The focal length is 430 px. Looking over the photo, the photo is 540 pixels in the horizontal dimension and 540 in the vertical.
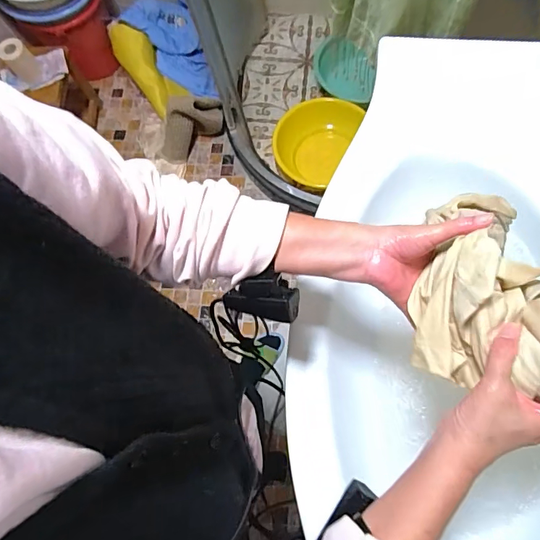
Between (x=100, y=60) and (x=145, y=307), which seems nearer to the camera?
(x=145, y=307)

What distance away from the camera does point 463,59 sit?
0.701m

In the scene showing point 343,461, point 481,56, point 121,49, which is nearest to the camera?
point 343,461

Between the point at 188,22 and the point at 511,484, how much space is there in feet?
6.898

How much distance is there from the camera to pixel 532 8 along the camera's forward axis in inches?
31.66

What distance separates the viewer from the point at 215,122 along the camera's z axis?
1706 mm

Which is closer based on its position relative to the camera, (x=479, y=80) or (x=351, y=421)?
(x=351, y=421)

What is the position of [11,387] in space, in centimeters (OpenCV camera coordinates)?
(-10.8, 5.0, 19.8)

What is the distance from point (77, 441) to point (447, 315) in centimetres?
28.8

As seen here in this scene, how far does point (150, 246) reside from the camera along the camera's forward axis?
381 millimetres

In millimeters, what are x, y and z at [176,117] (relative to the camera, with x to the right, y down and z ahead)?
(-338, -569, 1694)

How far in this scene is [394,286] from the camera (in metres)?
0.409

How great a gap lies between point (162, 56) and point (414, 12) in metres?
1.407

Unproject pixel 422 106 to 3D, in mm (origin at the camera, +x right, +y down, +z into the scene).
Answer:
(283, -298, 767)

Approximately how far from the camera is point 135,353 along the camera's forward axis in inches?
11.38

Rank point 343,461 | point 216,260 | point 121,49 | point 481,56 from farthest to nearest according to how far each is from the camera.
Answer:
point 121,49
point 481,56
point 343,461
point 216,260

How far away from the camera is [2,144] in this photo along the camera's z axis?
0.233 meters

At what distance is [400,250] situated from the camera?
0.400 meters

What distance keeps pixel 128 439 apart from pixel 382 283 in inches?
10.02

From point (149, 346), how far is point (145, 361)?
1.5cm

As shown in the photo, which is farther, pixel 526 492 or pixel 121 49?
pixel 121 49

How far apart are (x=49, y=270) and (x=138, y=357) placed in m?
0.082

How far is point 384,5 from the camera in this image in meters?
0.681
